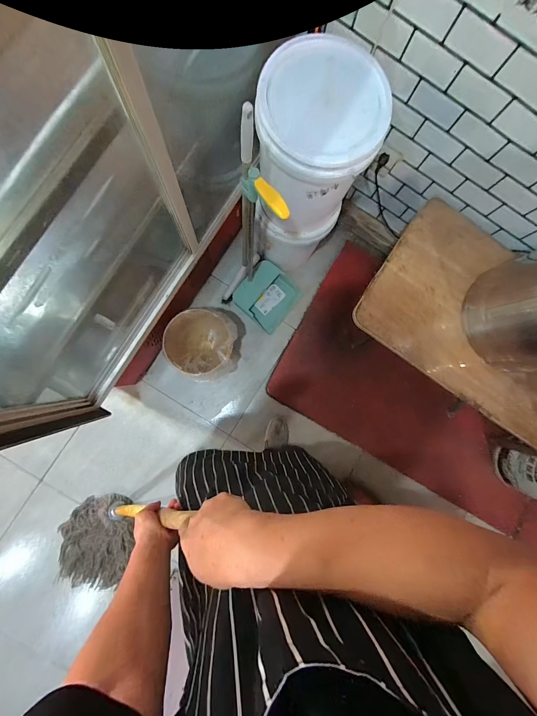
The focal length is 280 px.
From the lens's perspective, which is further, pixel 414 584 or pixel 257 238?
pixel 257 238

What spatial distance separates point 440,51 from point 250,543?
114.9cm

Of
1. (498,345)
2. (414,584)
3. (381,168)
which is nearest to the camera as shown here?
(414,584)

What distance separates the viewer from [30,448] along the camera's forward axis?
122.5 centimetres

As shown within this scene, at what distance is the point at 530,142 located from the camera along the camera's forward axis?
0.75 m

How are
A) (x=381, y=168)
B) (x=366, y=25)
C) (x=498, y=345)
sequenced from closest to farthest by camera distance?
(x=366, y=25)
(x=498, y=345)
(x=381, y=168)

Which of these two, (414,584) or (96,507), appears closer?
(414,584)

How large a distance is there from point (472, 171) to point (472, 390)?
711mm

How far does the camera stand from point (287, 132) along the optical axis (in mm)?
688

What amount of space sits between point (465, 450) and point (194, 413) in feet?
4.51

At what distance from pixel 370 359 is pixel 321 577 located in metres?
1.33

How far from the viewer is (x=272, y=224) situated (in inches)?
39.85

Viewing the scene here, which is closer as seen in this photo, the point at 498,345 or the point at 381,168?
the point at 498,345

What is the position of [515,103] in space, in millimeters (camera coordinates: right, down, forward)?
(620, -640, 710)

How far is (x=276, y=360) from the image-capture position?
1.39 meters

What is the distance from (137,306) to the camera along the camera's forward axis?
1.00 m

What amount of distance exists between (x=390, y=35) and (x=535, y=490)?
175.0 cm

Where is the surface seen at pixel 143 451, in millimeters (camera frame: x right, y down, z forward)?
(-576, 432, 1302)

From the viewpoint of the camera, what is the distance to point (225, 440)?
4.323 ft

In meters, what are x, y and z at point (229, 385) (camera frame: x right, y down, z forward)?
(-0.184, 0.132, 1.350)

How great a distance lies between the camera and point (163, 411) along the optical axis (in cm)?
131.4

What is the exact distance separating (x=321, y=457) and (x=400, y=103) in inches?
52.85

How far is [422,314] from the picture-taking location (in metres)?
0.98
